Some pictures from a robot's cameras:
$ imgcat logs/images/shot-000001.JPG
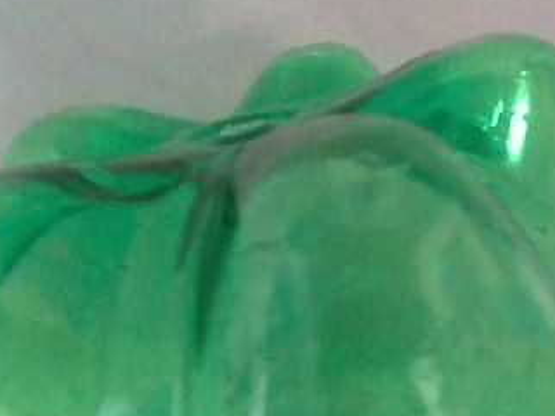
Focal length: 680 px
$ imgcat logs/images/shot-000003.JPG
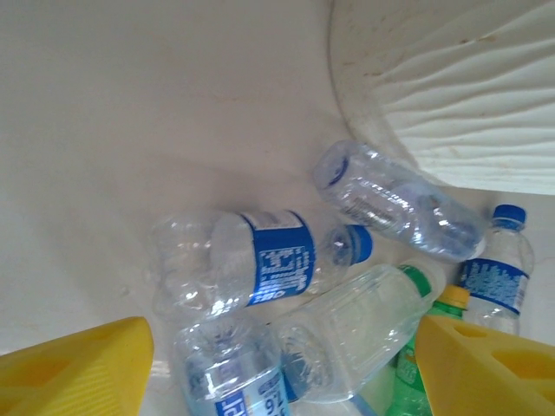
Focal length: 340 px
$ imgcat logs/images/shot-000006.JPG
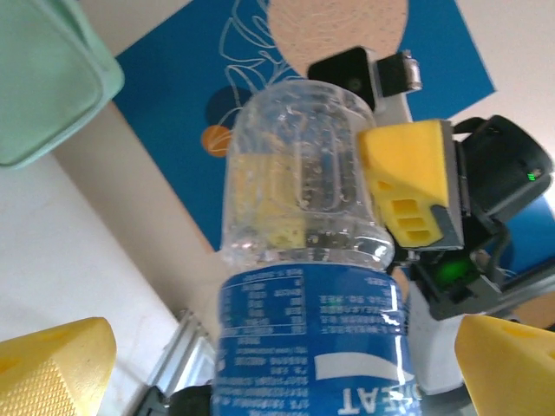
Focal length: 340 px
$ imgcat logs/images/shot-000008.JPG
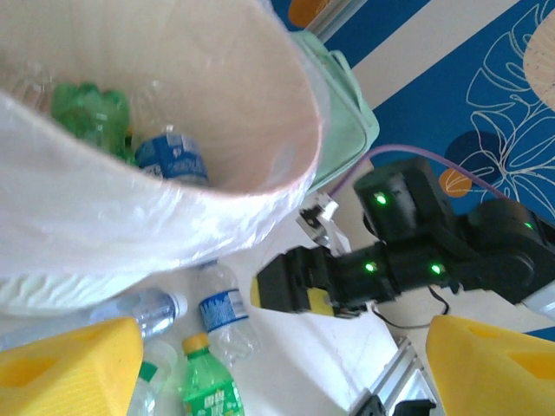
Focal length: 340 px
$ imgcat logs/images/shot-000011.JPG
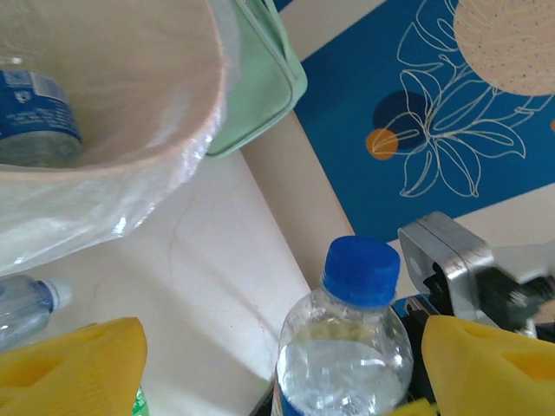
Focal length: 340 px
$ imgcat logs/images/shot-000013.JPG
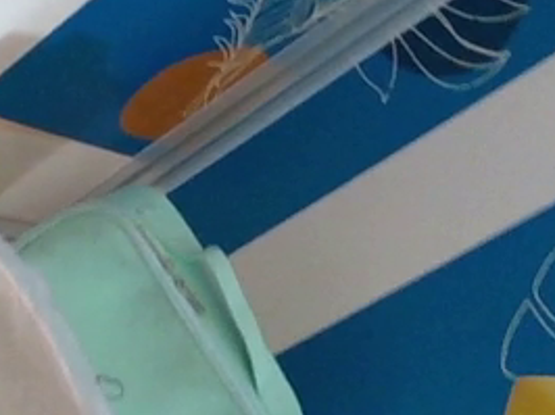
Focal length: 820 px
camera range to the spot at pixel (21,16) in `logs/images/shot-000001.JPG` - 10 centimetres
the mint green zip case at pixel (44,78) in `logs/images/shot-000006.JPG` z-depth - 43 centimetres
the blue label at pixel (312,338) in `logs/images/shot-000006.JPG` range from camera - 8 centimetres
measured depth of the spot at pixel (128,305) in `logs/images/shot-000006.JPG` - 59 centimetres
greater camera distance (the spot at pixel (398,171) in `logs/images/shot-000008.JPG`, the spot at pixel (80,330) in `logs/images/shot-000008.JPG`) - the spot at pixel (398,171) in `logs/images/shot-000008.JPG`
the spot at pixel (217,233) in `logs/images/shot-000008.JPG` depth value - 19 centimetres
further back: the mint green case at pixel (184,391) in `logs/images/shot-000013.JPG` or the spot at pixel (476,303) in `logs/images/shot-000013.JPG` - the spot at pixel (476,303) in `logs/images/shot-000013.JPG`
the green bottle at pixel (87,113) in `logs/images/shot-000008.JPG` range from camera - 29 centimetres
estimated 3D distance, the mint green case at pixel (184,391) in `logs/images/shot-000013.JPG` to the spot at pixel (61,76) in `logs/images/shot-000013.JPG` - 28 centimetres
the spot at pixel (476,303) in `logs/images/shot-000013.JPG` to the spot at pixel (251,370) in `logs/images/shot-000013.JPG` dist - 24 centimetres
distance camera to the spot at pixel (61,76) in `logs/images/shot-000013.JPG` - 69 centimetres
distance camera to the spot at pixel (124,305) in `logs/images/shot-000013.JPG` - 60 centimetres
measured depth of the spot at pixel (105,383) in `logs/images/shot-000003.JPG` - 7 centimetres
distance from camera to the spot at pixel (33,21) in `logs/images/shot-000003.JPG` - 18 centimetres
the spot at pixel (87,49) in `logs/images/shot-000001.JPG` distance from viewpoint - 10 centimetres
